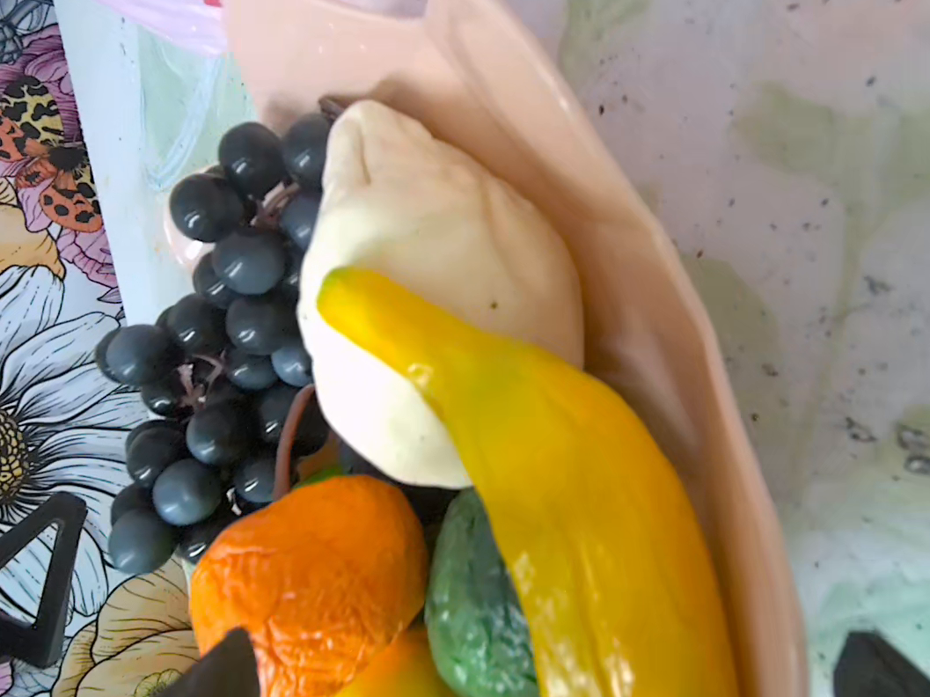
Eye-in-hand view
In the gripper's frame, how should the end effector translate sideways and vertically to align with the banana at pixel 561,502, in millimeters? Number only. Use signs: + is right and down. [3, -25]
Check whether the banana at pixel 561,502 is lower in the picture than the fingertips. no
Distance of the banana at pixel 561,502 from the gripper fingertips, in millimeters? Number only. 26
